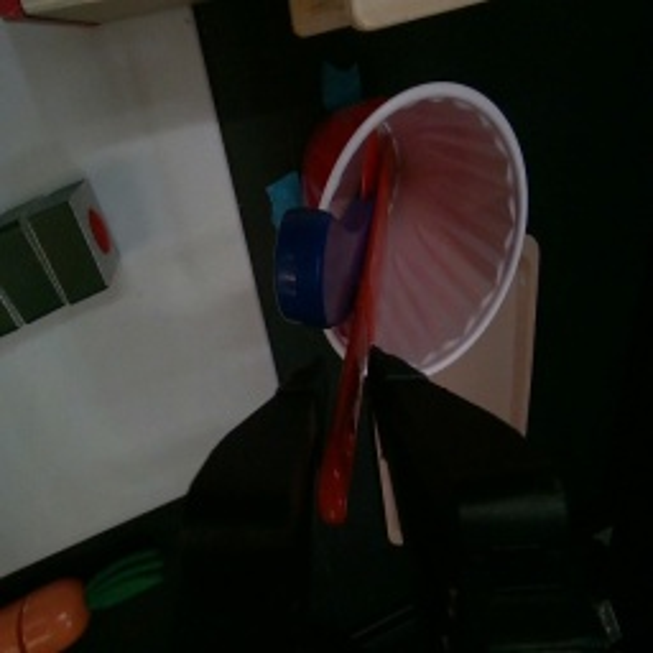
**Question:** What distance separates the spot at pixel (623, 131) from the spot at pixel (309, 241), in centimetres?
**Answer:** 34.7 cm.

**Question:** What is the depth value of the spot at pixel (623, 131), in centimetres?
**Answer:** 32.5 cm.

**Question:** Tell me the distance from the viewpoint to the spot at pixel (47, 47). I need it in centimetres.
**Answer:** 20.6 cm.

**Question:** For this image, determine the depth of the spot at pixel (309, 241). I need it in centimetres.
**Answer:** 10.5 cm.

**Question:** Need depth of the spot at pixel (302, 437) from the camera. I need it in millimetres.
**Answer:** 90 mm.

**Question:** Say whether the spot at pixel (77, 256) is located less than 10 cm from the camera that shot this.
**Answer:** No.

